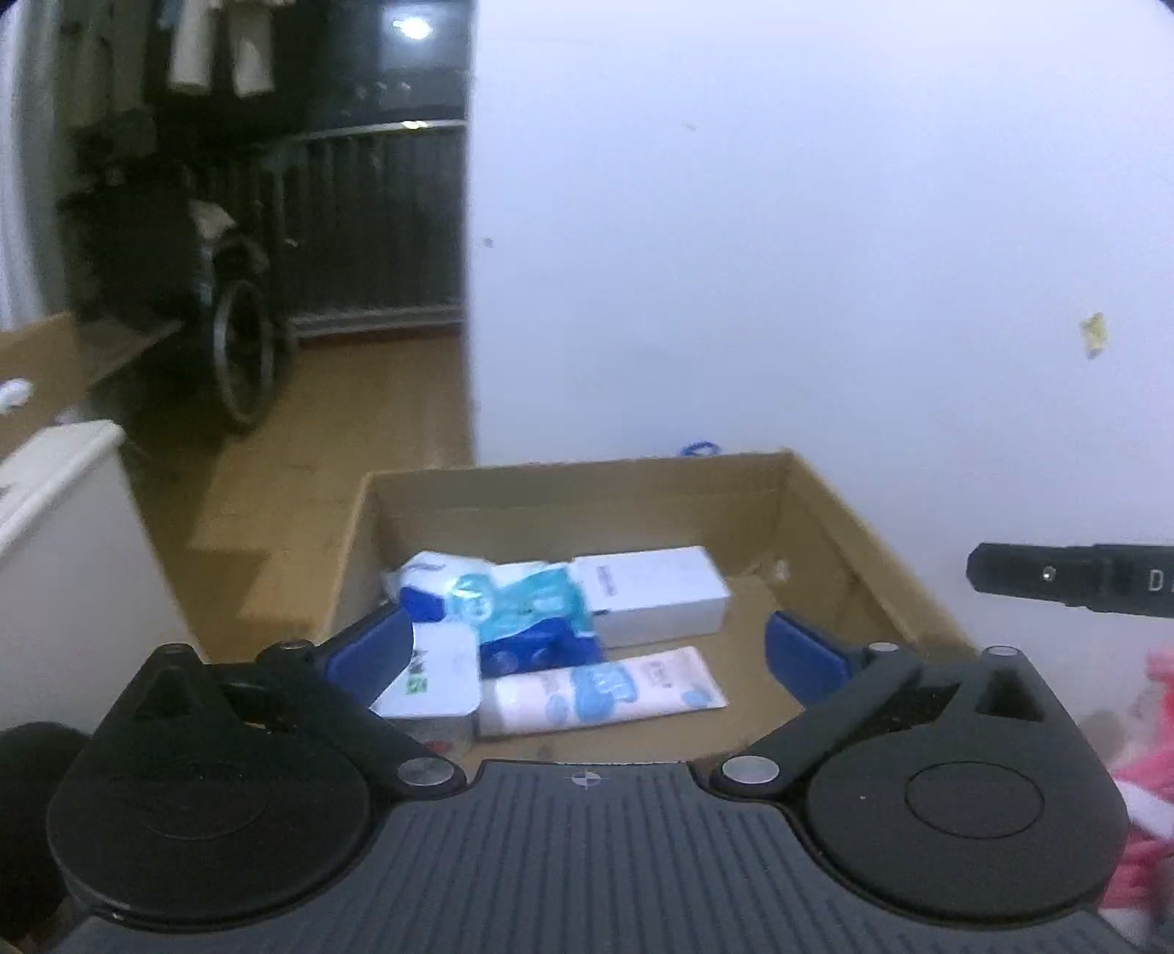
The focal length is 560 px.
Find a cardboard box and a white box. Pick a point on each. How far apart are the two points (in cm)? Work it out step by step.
Cardboard box: at (784, 541), depth ≈ 44.2 cm
White box: at (654, 594), depth ≈ 38.7 cm
Offset in the image plane ≈ 12.0 cm
Depth offset = 44.2 - 38.7 = 5.5 cm
Total distance = √(offset in the image plane² + depth offset²) = √(12.0² + 5.5²) = 13.2 cm
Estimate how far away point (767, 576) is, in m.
0.46
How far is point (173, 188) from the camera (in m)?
1.05
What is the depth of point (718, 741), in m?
0.32
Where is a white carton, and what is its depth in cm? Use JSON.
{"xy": [434, 700], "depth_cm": 26.2}
